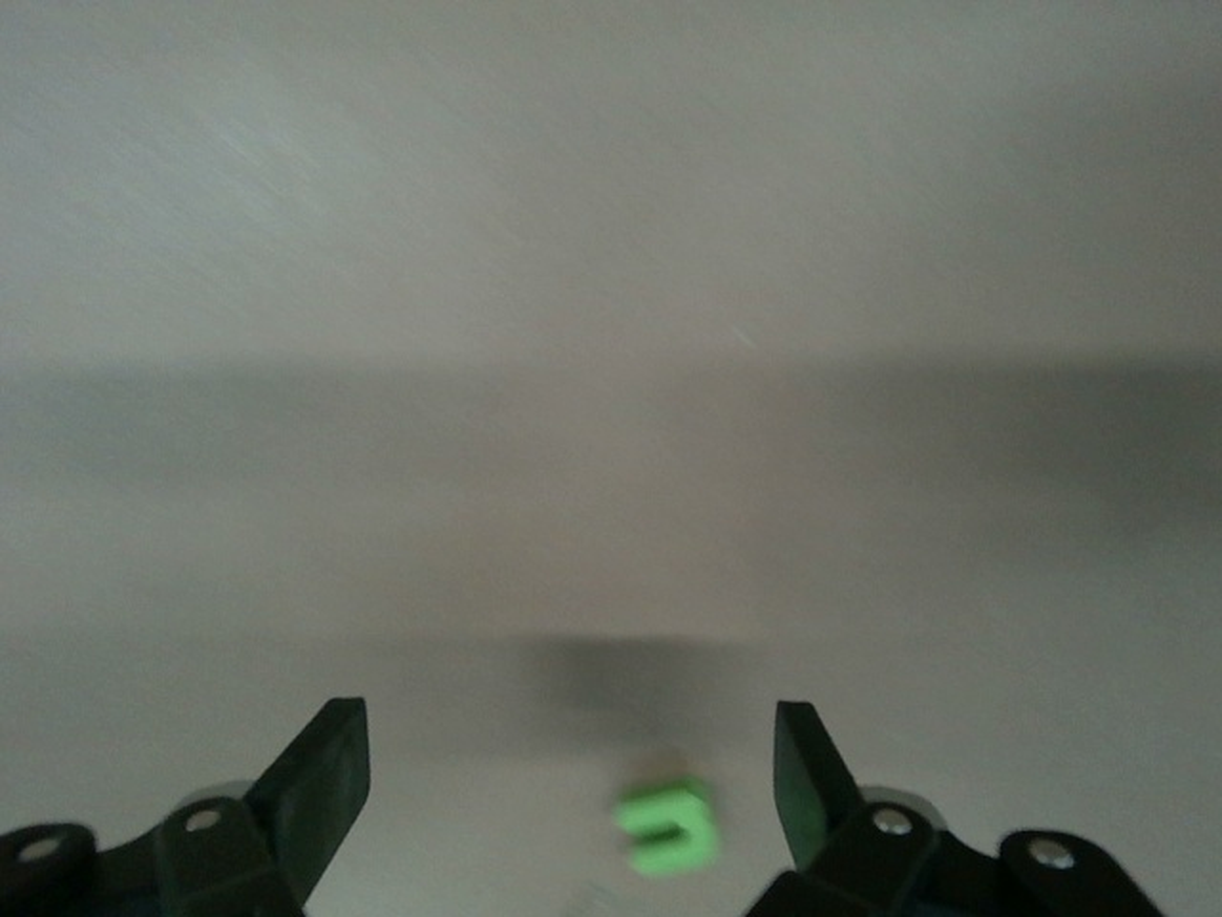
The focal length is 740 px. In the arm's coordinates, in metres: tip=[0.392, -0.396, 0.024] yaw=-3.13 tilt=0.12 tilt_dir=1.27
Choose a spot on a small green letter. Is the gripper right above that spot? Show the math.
Small green letter: at (663, 824)
Where the gripper would land: (583, 673)
Gap right in the image ≈ 0.021 m
Gap up in the image ≈ -0.044 m
Image right, in the arm's axes = (cos(yaw), sin(yaw)) = (cos(-3.13), sin(-3.13)) = (-1.000, -0.012)
Image up, in the arm's axes = (-sin(yaw), cos(yaw)) = (0.012, -1.000)
Move = gap right × image right + gap up × image up = 0.021 × (-1.000, -0.012) + (-0.044) × (0.012, -1.000) = (-0.022, 0.044) m
New position = tip + move = (0.392, -0.396) + (-0.022, 0.044) = (0.370, -0.352) m
Distance to move = √((-0.022)² + 0.044²) = 0.049 m
Lined up (within 0.02 m)? 0.049 ≥ 0.02, so no
